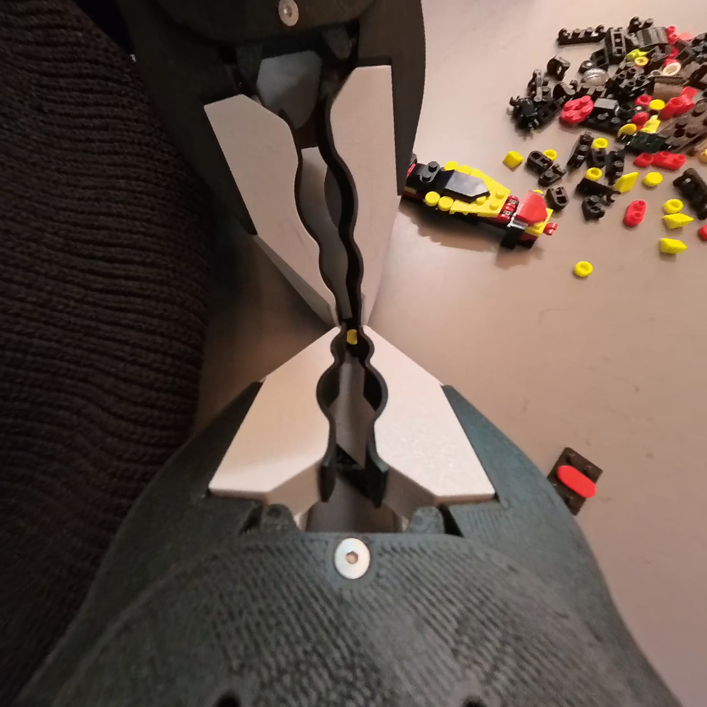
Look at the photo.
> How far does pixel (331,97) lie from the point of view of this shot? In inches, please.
4.0 inches
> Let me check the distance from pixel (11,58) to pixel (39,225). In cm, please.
7.2 centimeters
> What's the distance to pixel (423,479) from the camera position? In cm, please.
6.6 centimeters
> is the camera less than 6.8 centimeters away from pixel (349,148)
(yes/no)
No
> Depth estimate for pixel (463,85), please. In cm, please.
20.5 centimeters
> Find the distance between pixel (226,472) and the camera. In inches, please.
2.7 inches
